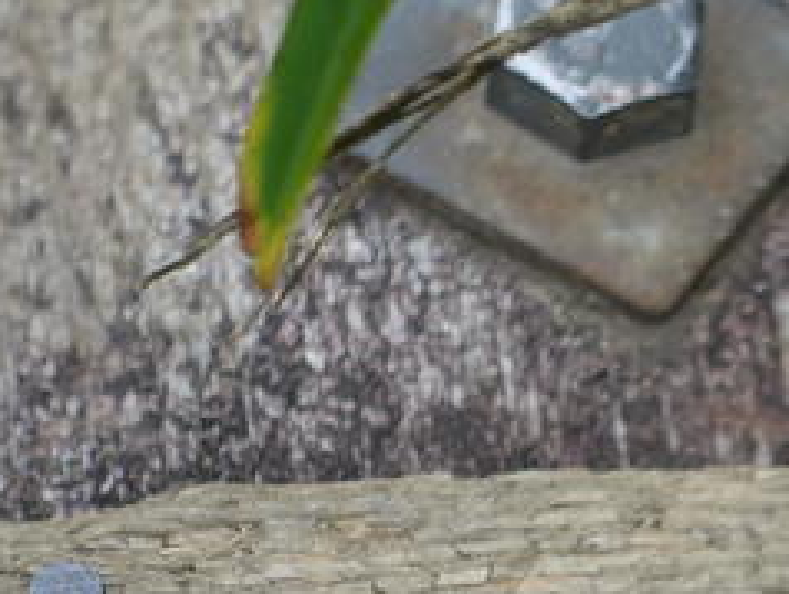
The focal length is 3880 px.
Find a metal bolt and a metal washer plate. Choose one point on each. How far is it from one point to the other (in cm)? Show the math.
Metal bolt: pixel (598, 61), depth ≈ 46.0 cm
Metal washer plate: pixel (624, 190), depth ≈ 46.3 cm
Gap across the image ≈ 1.5 cm
Depth gap = 46.3 - 46.0 = 0.3 cm
Straight-line distance = √(gap across the image² + depth gap²) = √(1.5² + 0.3²) = 1.5 cm
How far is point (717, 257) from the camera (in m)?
0.46
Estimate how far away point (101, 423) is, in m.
0.44
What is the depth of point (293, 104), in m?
0.33
